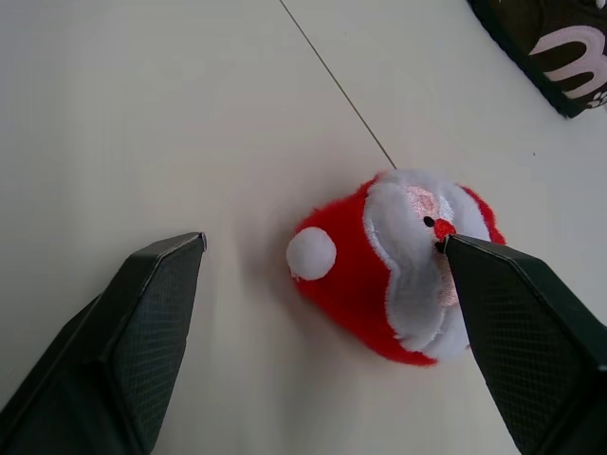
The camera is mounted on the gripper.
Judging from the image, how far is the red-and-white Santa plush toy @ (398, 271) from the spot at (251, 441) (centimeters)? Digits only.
6.4
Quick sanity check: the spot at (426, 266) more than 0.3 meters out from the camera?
nope
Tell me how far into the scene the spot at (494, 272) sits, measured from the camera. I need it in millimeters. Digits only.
76
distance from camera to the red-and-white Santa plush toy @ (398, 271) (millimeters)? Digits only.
112
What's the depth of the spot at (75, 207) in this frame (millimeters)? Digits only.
105
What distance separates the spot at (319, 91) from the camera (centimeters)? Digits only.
19.5
